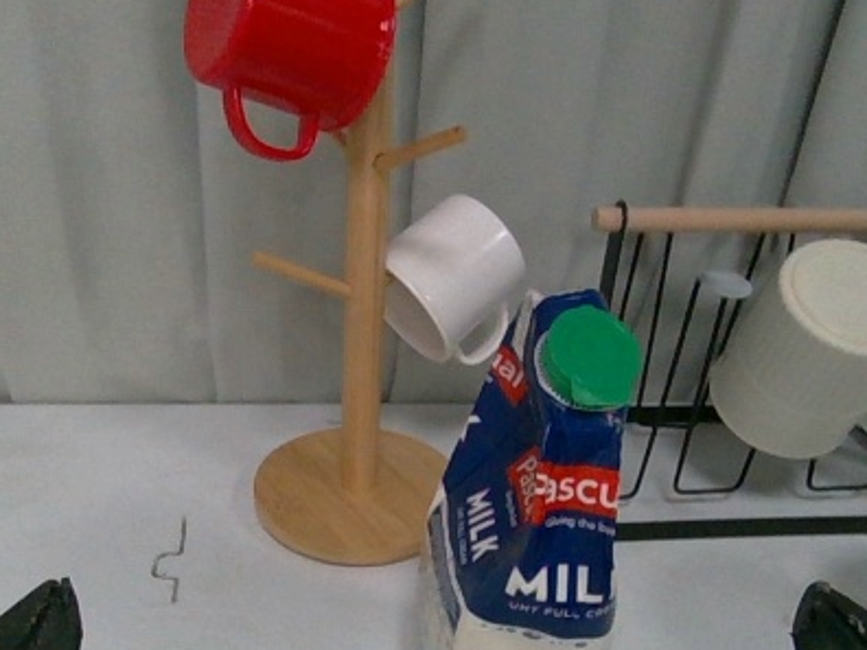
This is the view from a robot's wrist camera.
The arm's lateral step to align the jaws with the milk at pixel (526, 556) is 52 mm to the right.
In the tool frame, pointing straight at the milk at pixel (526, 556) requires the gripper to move down.
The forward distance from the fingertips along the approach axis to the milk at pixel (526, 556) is 146 mm.
